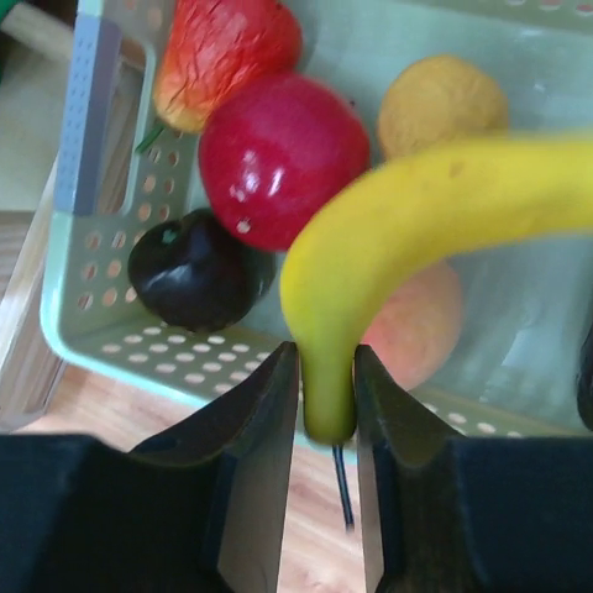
Would it be a mistake to describe the red round fruit seen at (282, 147) as being to the right of the yellow banana seen at (457, 197) in this photo? yes
Does a rightward nudge carry the yellow banana seen at (457, 197) away from the centre or toward the centre of the image? away from the centre
If something is placed just left of the small yellow fruit seen at (441, 99) in the picture, is it on the side of the small yellow fruit seen at (441, 99) that faces the red round fruit seen at (282, 147)? yes
Would rotating the camera to the left push the small yellow fruit seen at (441, 99) further from the centre of view? yes
